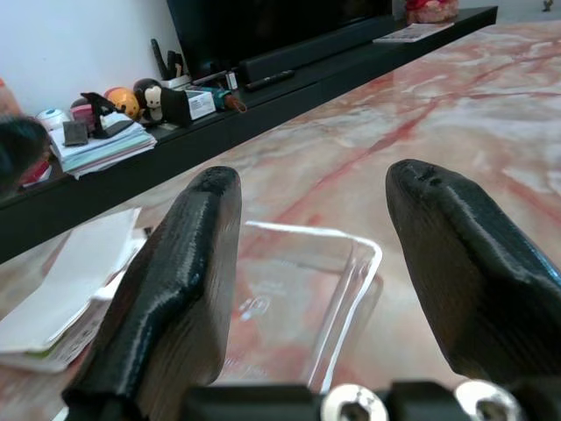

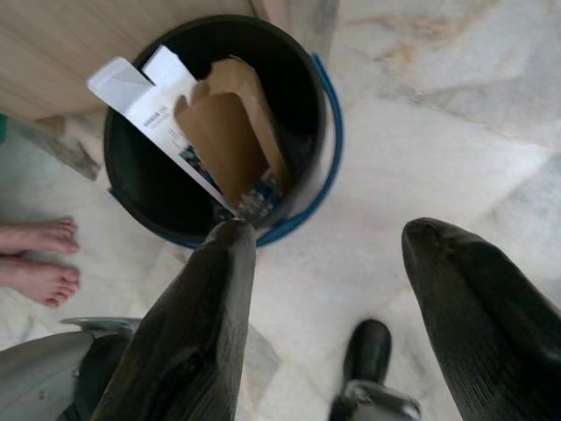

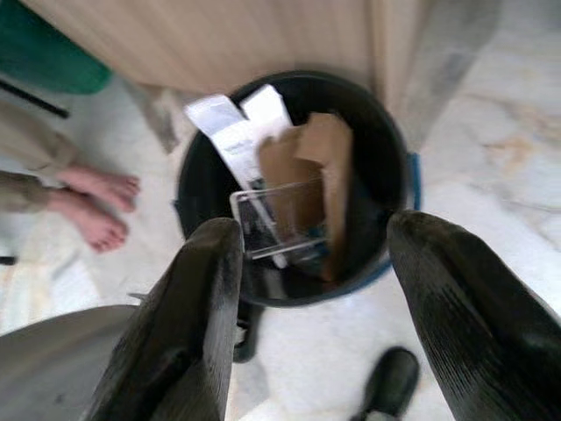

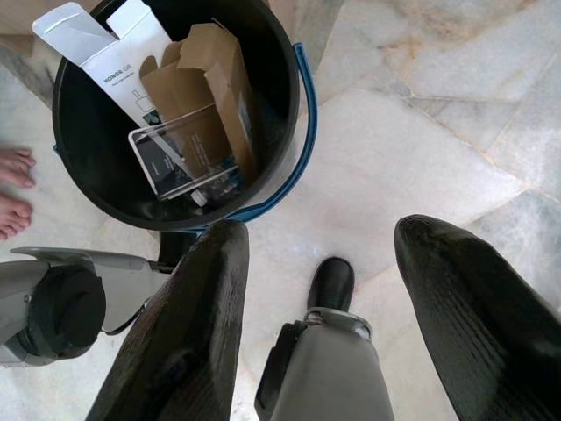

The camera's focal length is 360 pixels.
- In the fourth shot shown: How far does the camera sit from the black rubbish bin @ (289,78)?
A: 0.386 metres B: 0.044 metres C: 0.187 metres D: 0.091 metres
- A
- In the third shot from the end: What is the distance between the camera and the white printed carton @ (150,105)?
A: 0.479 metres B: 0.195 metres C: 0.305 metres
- A
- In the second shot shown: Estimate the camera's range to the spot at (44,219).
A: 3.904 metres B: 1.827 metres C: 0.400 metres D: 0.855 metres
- D
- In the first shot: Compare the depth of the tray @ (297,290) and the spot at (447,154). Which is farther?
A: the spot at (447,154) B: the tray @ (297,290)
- A
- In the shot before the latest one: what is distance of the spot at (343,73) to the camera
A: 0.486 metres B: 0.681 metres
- A
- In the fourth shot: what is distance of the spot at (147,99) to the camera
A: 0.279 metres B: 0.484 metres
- B
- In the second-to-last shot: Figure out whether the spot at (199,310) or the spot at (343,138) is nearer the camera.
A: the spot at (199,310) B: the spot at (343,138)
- A
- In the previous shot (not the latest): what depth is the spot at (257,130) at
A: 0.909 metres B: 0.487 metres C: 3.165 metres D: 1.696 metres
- B
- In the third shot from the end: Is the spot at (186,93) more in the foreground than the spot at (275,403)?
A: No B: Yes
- B
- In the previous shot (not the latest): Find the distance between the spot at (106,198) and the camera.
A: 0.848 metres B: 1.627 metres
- A
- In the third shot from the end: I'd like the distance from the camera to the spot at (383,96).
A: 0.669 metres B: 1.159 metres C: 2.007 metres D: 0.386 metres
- A
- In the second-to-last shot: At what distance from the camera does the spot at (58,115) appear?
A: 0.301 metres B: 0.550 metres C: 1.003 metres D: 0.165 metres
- C
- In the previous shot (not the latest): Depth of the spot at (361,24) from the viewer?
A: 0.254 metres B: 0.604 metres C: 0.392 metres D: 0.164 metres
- C
